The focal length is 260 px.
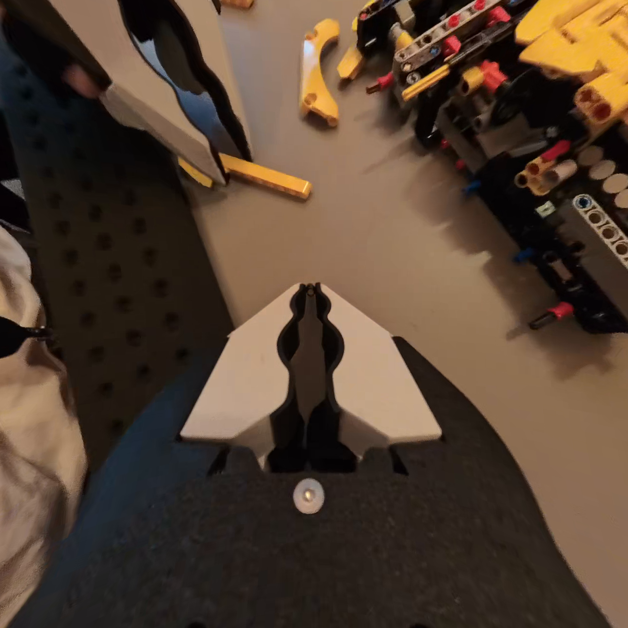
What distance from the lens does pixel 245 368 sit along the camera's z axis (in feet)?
0.27

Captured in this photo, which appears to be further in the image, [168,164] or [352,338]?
[168,164]

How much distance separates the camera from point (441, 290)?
15.3cm

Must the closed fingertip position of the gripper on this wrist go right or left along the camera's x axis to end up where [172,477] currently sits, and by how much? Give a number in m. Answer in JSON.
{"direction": "left", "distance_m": 0.029}

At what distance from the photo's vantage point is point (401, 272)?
15.7 centimetres

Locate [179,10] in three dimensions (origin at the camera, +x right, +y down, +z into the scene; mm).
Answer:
(-64, -143, 124)

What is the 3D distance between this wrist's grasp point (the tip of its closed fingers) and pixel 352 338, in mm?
64

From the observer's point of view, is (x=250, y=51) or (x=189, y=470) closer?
(x=189, y=470)

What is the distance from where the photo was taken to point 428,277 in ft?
0.51

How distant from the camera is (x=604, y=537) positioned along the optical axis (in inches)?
4.99

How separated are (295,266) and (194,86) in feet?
0.42

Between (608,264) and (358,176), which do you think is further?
(358,176)

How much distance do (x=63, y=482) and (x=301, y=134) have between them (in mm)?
292

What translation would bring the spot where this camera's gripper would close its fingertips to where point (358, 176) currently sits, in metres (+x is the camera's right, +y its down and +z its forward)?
(0.029, -0.073, 0.017)

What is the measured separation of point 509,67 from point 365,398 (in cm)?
18.2

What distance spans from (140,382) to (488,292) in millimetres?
201

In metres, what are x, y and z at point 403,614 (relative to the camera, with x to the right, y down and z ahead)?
(0.013, 0.042, 0.037)

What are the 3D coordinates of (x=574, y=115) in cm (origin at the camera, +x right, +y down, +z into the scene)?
(10.6, -8.1, 10.7)

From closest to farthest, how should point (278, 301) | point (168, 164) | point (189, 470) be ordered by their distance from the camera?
point (189, 470)
point (278, 301)
point (168, 164)

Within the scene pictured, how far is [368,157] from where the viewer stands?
6.68 inches

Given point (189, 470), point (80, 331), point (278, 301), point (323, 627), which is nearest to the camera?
point (323, 627)

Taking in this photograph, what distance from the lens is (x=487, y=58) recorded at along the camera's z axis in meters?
0.13

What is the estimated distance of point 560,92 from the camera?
123mm

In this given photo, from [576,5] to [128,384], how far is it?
256 millimetres

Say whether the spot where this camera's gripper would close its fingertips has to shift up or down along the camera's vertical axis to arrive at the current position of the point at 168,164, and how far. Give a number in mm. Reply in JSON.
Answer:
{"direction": "up", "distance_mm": 84}

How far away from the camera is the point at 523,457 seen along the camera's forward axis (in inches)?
5.35

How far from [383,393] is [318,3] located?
0.895 ft
